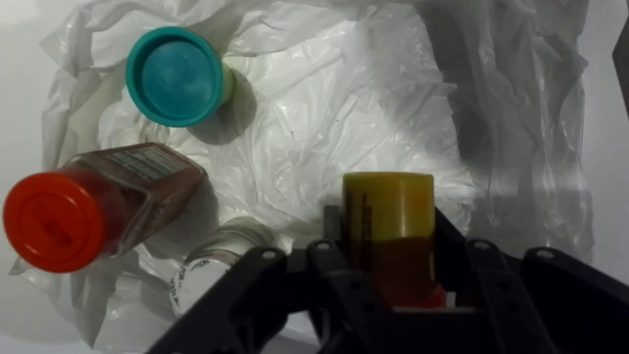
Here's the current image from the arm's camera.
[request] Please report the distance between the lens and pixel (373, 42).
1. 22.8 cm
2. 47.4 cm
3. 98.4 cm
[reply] 1
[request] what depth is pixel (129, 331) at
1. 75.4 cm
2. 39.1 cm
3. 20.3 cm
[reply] 3
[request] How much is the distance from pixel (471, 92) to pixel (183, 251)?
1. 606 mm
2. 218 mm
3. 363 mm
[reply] 2
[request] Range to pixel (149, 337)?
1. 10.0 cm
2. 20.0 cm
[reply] 2
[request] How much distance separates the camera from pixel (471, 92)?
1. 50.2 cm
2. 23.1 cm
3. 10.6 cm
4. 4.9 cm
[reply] 2
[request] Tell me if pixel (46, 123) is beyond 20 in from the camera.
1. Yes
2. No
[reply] 2
